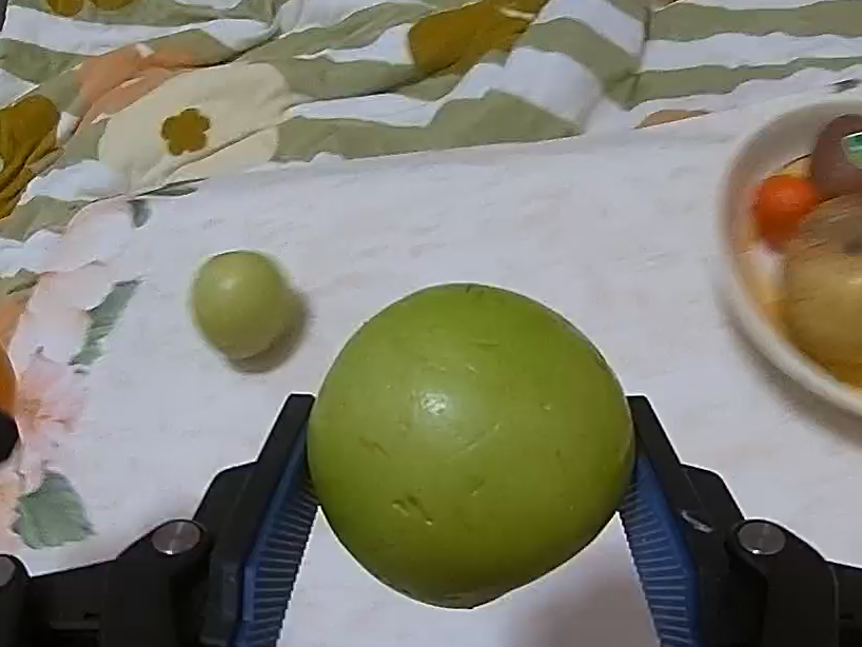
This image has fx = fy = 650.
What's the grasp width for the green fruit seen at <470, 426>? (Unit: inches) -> 1.9 inches, roughly.
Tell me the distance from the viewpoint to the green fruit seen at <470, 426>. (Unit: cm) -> 8.4 centimetres, roughly.
